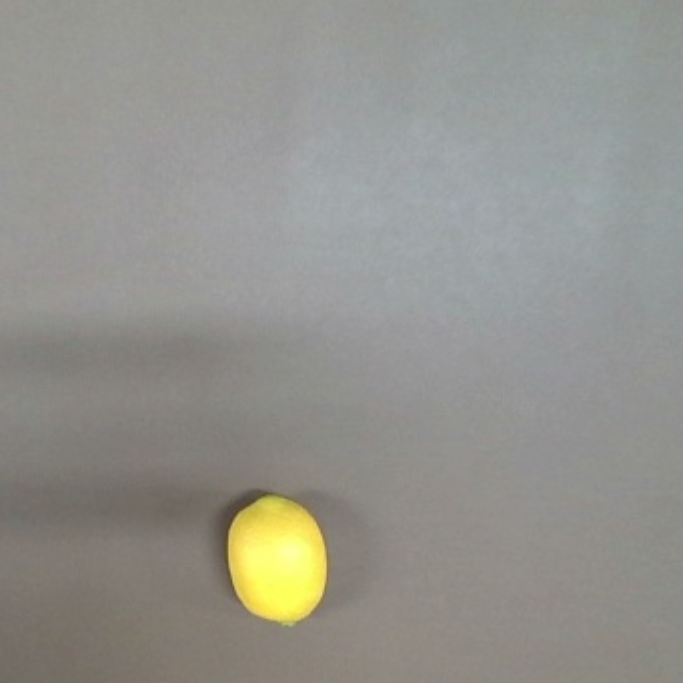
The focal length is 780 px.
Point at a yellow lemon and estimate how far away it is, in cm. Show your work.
Location: (277, 559)
Endpoints: (276, 495), (276, 621)
Size in pixels = 621 - 495 = 126 px
Real size ~ 8.0 cm
Depth = focal length * real size / size in pixels = 780 * 8.0 / 126 = 49.5 cm
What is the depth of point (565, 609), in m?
0.523
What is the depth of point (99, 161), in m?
0.469
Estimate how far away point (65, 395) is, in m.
0.506
